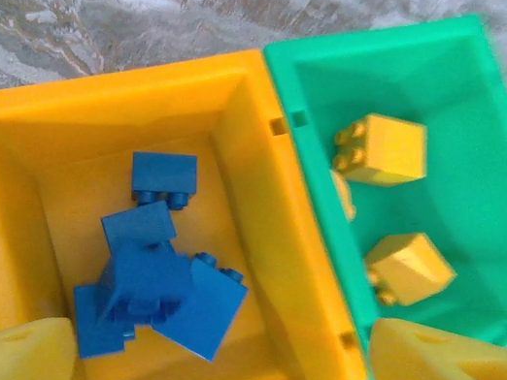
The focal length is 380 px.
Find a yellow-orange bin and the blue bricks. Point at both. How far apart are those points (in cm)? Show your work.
Yellow-orange bin: at (9, 119), depth ≈ 13.3 cm
Blue bricks: at (149, 274), depth ≈ 15.3 cm
Difference across the image ≈ 7.4 cm
Depth difference = 15.3 - 13.3 = 2.0 cm
Distance = sqrt(difference across the image^2 + depth difference^2) = sqrt(7.4^2 + 2.0^2) = 7.7 cm
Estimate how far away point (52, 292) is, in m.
0.169
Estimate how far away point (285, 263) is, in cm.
16.8
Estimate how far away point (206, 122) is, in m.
0.201
